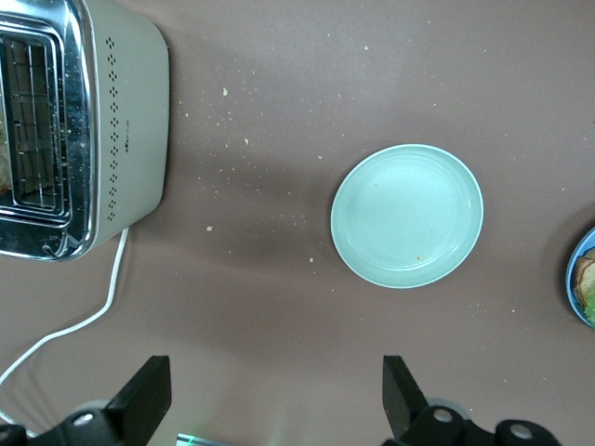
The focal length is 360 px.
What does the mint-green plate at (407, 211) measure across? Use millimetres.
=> about 198 millimetres
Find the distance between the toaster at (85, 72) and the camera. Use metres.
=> about 0.282 metres
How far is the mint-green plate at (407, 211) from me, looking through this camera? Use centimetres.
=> about 48.8 centimetres
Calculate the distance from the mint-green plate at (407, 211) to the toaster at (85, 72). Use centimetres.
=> about 38.9 centimetres
